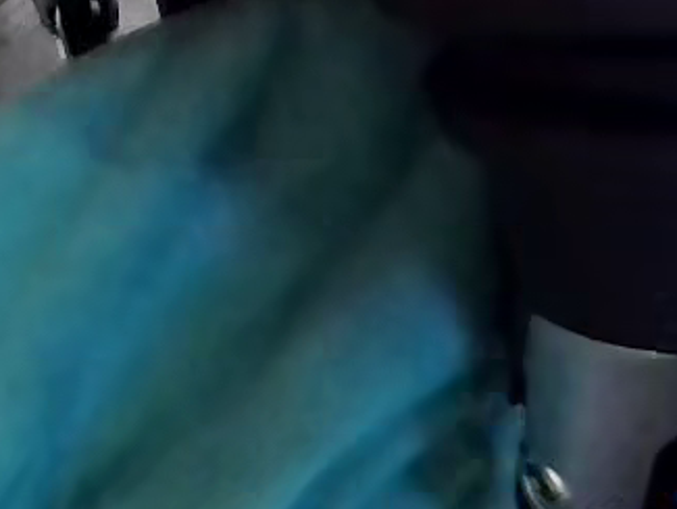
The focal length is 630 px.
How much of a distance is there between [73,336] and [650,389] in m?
0.076

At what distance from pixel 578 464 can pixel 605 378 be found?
14mm

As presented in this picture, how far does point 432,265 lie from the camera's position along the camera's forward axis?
8.5cm

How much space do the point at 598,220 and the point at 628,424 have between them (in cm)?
2.9

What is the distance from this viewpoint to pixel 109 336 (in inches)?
3.58

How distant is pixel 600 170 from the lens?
0.192ft

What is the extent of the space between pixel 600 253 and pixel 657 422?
0.025 m

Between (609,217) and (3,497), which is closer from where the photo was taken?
(609,217)

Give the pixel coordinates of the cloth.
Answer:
(138, 382)

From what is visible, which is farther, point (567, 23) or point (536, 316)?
point (536, 316)

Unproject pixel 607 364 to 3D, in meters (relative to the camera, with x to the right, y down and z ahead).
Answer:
(0.031, 0.012, 0.073)

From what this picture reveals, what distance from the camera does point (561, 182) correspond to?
62mm

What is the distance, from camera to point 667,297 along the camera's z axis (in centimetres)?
6.6

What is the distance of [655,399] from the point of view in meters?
0.074

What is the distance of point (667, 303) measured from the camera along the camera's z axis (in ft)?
0.217

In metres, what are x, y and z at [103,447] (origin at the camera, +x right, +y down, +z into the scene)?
(-0.033, 0.027, 0.091)

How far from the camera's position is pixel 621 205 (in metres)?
0.060

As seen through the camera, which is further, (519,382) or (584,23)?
(519,382)
